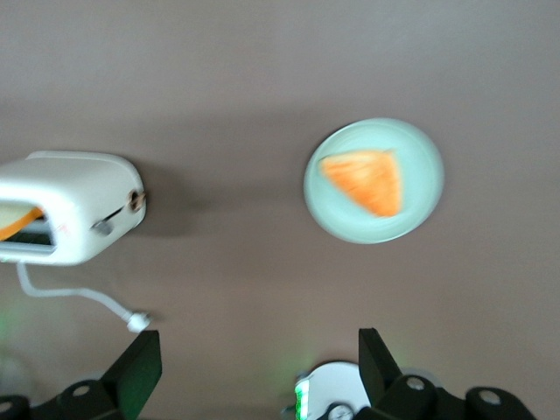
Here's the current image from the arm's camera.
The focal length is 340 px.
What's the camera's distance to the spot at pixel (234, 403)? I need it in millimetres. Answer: About 800 millimetres from the camera.
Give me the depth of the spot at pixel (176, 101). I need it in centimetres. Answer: Roughly 53.8 centimetres from the viewpoint.
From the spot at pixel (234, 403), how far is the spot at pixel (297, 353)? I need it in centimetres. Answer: The distance is about 23.7 centimetres.
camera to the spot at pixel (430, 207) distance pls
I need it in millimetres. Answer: 533 millimetres from the camera.
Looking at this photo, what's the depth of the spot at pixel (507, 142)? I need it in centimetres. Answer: That's 49.1 centimetres.
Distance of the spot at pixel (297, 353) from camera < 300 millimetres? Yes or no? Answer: no
